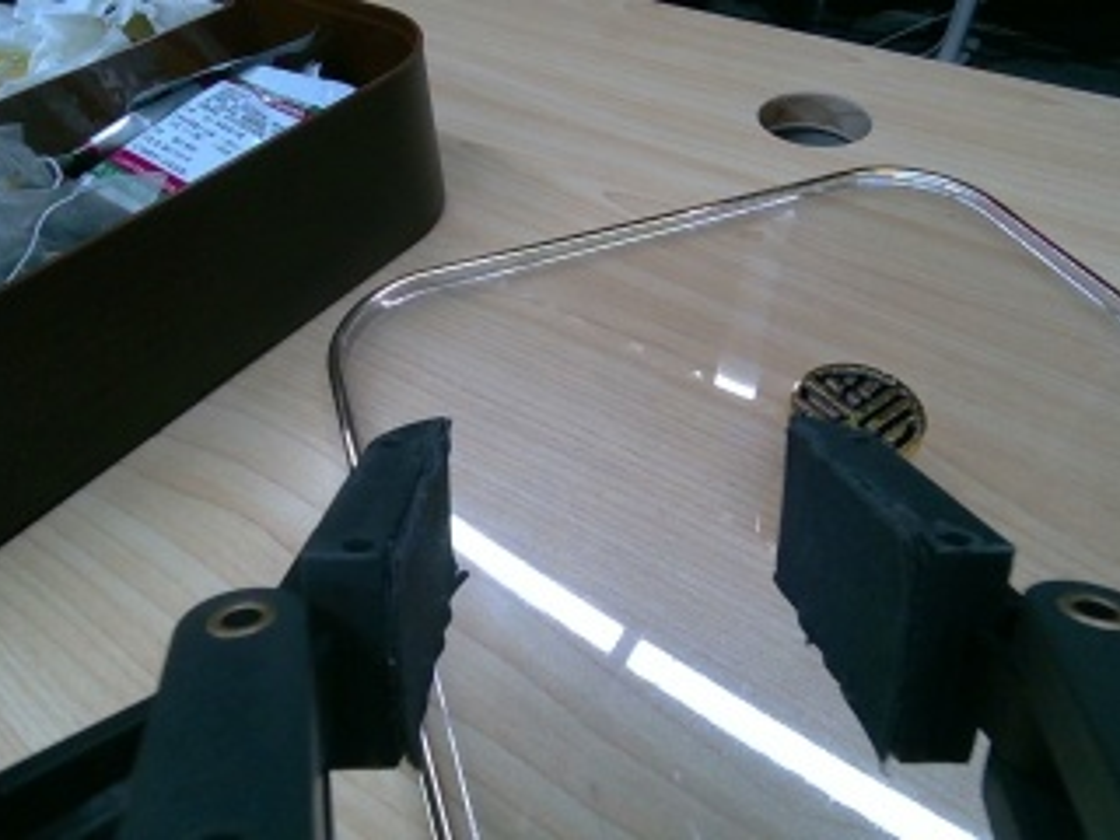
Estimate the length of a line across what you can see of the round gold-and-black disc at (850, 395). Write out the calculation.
Actual size ≈ 3.2 cm
Edge pixels: (802, 378), (926, 424)
Size in the image = √((926 − 802)² + (424 − 378)²) = 132 px
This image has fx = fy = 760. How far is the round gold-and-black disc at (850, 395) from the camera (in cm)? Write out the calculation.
Depth = focal length × actual size / size in the image = 760 × 3.2 / 132 = 18.4 cm
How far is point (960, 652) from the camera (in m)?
0.071
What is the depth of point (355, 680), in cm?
7.1
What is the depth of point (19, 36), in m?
0.300
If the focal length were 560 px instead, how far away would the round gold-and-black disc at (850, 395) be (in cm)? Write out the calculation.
Depth = focal length × actual size / size in the image = 560 × 3.2 / 132 = 13.6 cm
